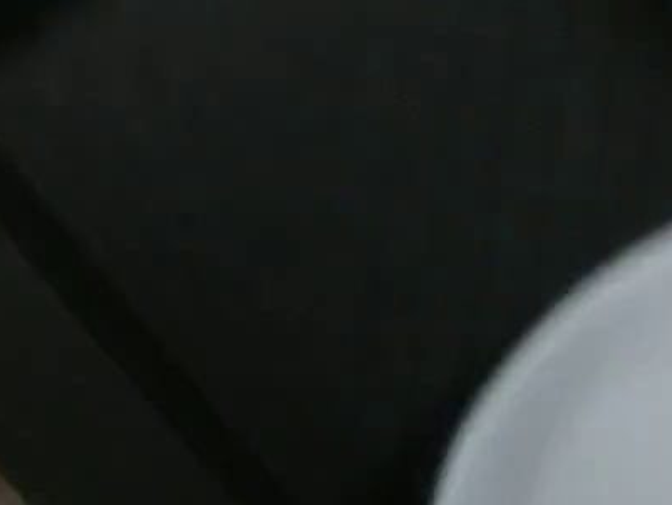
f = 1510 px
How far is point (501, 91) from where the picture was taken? ~26.9 cm.
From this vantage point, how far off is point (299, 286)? ~25.7 cm.
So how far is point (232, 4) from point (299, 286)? ~4.7 cm.
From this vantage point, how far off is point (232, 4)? ~25.2 cm.
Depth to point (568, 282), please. ~27.1 cm.
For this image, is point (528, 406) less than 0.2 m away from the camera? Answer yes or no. No.
